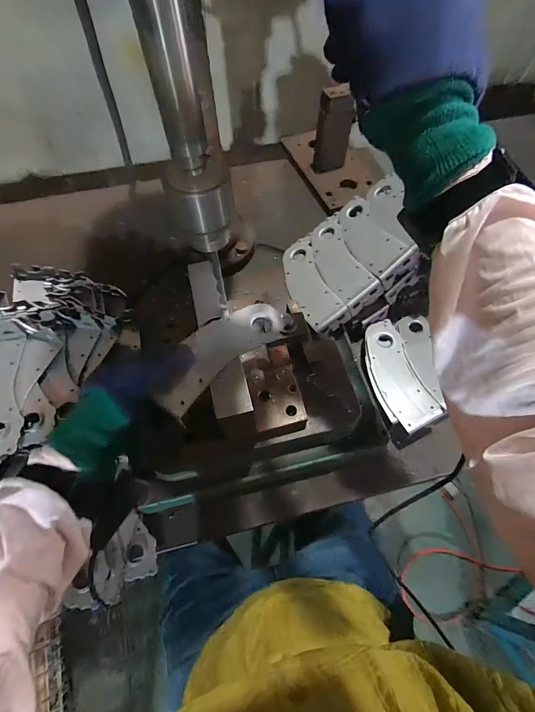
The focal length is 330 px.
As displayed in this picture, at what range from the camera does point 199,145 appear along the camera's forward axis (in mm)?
227

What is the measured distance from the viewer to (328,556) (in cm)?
56.1

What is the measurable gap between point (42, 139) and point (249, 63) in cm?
70.9

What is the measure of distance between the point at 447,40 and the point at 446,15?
1.2cm

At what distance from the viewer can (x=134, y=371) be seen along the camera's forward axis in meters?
0.313

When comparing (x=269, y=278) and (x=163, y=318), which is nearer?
(x=163, y=318)

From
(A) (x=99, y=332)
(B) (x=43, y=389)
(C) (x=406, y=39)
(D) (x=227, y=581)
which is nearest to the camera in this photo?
(C) (x=406, y=39)

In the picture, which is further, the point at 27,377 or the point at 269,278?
the point at 269,278

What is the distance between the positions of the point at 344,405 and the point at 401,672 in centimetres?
28.1

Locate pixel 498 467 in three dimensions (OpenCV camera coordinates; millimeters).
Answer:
(165, 80, 236)

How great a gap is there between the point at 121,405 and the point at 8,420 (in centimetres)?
18.8

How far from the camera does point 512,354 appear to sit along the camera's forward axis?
0.220m

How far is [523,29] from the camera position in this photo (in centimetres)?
97.3

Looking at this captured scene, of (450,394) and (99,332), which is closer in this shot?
(450,394)

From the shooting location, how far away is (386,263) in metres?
0.499

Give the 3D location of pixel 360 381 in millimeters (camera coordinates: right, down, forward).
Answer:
(145, 40, 516)

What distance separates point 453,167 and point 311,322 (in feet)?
1.056

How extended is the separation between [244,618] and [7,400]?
0.392 meters

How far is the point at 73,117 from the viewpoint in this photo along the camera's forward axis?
109.2 cm

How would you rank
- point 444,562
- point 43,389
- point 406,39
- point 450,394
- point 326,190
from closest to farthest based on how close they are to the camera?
point 406,39 → point 450,394 → point 43,389 → point 326,190 → point 444,562

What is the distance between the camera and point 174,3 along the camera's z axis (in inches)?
6.57

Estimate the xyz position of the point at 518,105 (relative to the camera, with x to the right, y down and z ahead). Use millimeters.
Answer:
(902, -901, 1187)

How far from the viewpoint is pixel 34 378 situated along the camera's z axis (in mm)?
421
